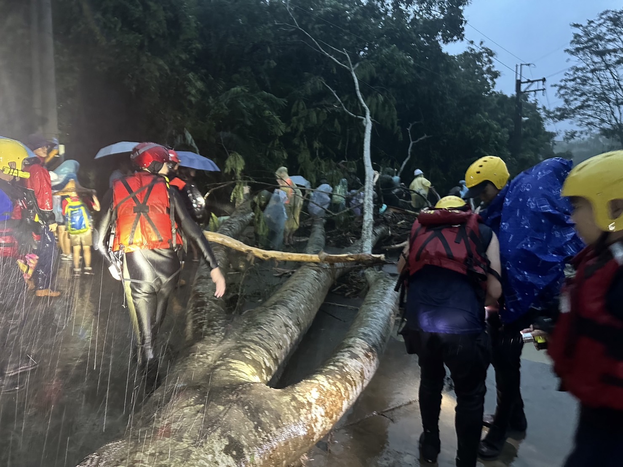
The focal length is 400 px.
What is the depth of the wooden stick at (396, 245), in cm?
474.2
